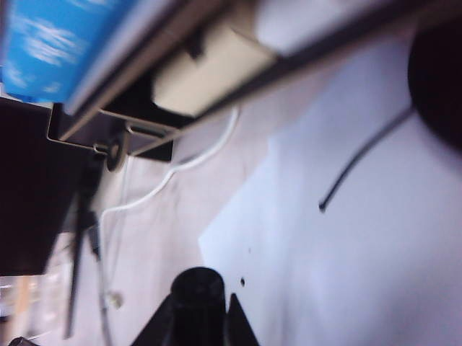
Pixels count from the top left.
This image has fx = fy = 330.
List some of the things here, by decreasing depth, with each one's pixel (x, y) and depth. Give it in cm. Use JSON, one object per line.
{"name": "black monitor", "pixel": [40, 176], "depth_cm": 46.2}
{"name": "black round object", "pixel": [118, 148], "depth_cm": 27.1}
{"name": "beige box", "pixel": [232, 55], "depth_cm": 17.0}
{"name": "black round object", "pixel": [434, 70], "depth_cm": 13.2}

